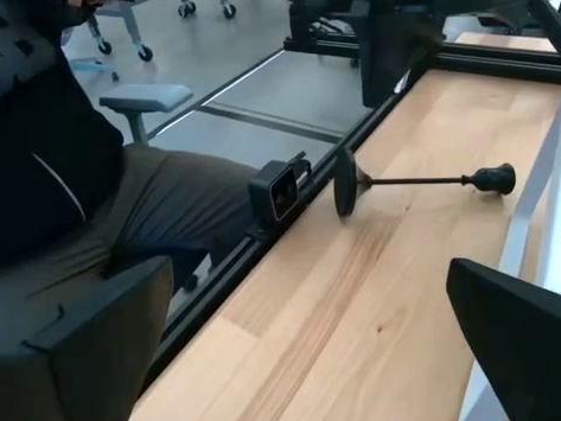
camera to the seated person at (19,176) distance pls
No need to be exact. Use a full sentence. Answer: Looking through the camera, the seated person at (19,176) is about 0.58m away.
Pick the nearer of the surface at (152,352) and the sixth black holder at (421,182). Use a full sentence. Answer: In the depth comparison of the surface at (152,352) and the sixth black holder at (421,182), the closer one is the surface at (152,352).
how far between the seated person at (19,176) and the surface at (174,146)
No need to be exact. Reply in plain English. Answer: Straight-line distance, the seated person at (19,176) to the surface at (174,146): 1.61m.
Is the surface at (5,26) or is the surface at (359,380) the farther one from the camera? Use a full sentence. Answer: Between the surface at (5,26) and the surface at (359,380), the object deeper in the scene is the surface at (5,26).
Tell me the distance from the camera to the surface at (46,63). No need to be exact. Use a full sentence. Answer: Along the camera's viewing axis, the surface at (46,63) is 0.57m out.
From where this photo was taken, how far away is the surface at (10,58)? No need to be exact. Tell me briefly. Answer: The surface at (10,58) appears at a camera distance of 0.52m.
Looking at this photo, is the surface at (174,146) or the surface at (197,38) farther from where the picture was taken? Use a full sentence. Answer: Of the surface at (174,146) and the surface at (197,38), the one with the larger depth is the surface at (197,38).
